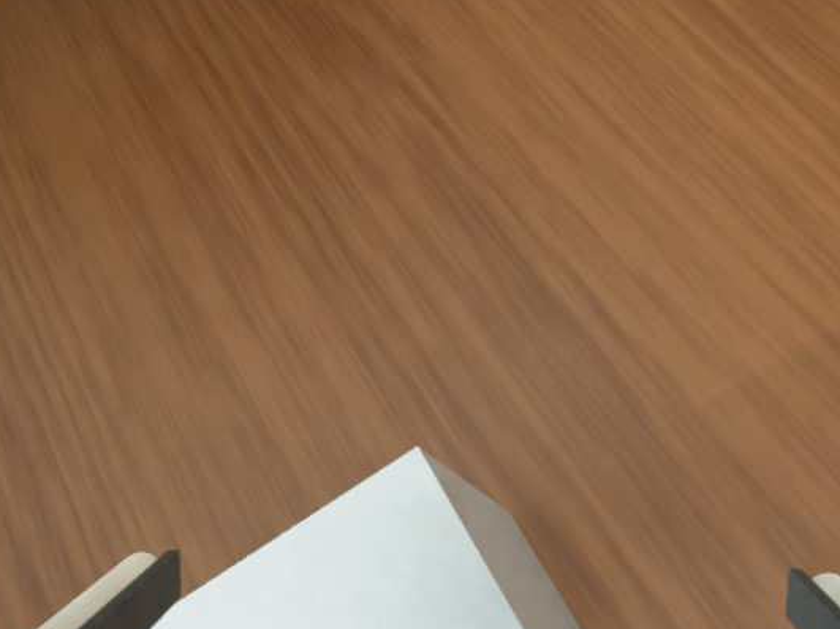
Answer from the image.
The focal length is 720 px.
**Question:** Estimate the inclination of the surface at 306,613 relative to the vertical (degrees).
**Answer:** 90

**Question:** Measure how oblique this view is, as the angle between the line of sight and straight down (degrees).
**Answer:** 28

